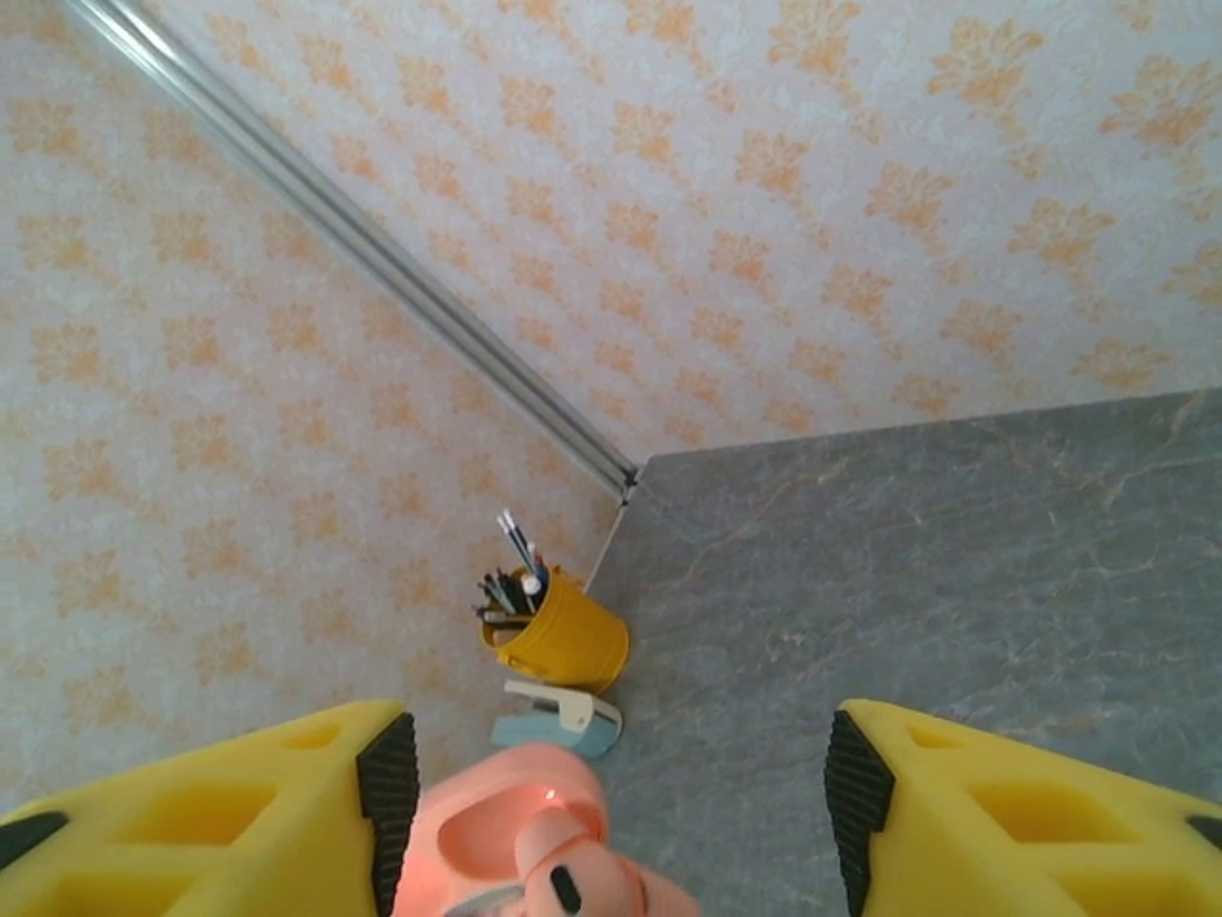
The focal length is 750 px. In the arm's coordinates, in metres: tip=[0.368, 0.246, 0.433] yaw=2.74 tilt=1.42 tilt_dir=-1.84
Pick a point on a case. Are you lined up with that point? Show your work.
Case: pixel (468, 841)
Spot straight below the gripper: below the image
Error right in the image ≈ -0.046 m
Error up in the image ≈ 0.006 m
Image right, in the arm's axes = (cos(yaw), sin(yaw)) = (cos(2.74), sin(2.74)) = (-0.920, 0.391)
Image up, in the arm's axes = (-sin(yaw), cos(yaw)) = (-0.391, -0.920)
Move = error right × image right + error up × image up = -0.046 × (-0.920, 0.391) + 0.006 × (-0.391, -0.920) = (0.040, -0.024) m
Goal = tip + move = (0.368, 0.246) + (0.040, -0.024) = (0.408, 0.222) m
Distance to move = √(0.040² + (-0.024)²) = 0.047 m
Lined up (within 0.02 m)? 0.047 ≥ 0.02, so no
